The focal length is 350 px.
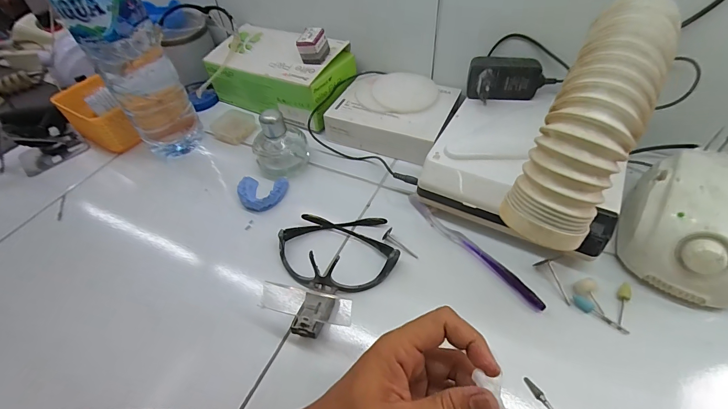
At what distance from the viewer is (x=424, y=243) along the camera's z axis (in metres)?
0.394

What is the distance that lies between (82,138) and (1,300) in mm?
270

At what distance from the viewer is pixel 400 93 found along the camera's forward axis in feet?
1.655

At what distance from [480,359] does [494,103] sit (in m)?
0.325

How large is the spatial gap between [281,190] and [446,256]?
8.81 inches

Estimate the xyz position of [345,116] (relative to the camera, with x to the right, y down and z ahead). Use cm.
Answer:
(-2.6, -12.6, 49.8)

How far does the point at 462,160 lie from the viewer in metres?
0.384

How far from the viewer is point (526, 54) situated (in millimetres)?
438

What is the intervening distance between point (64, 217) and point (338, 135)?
389 mm

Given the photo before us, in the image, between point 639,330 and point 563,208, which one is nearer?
point 563,208

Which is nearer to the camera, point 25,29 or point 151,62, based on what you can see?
point 151,62

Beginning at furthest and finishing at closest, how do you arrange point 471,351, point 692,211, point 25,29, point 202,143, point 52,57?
point 25,29
point 52,57
point 202,143
point 692,211
point 471,351

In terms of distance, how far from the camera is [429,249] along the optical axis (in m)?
0.387

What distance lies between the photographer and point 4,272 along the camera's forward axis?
1.472 ft

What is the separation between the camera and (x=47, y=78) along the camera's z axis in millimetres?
708

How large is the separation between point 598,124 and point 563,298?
19.2cm

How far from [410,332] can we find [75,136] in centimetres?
64.8

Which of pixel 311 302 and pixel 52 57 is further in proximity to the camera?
pixel 52 57

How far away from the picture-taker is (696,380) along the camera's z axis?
0.293 meters

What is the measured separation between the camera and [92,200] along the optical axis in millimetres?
517

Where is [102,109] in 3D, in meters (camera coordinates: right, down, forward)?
(-0.379, -0.138, 0.505)

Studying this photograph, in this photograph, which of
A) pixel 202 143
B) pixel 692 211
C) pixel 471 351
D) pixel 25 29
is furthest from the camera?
pixel 25 29

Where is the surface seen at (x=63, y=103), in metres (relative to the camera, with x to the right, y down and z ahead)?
(-0.486, -0.164, 0.565)
